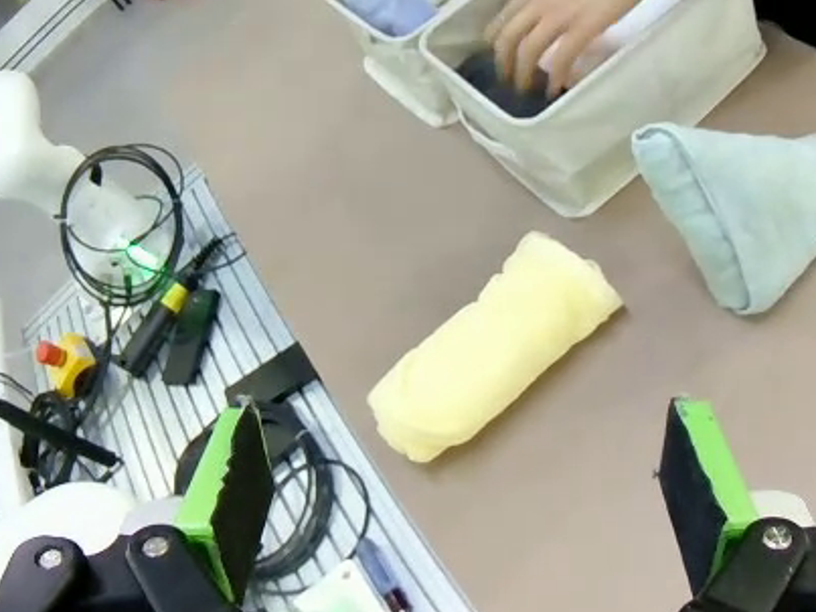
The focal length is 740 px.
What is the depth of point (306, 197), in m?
0.880
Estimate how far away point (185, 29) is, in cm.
324.8
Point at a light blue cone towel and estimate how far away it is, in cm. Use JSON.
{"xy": [758, 205], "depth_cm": 50.3}
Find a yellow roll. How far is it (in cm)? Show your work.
Position in the image: (549, 296)
Opposite edges: (394, 447), (585, 259)
Size in the image = √((585 - 394)² + (447 - 259)²) = 268 px
Physical size ≈ 21.9 cm
Distance = focal length · physical size / size in the image = 740 · 21.9 / 268 = 60.5 cm
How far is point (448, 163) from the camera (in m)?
0.813
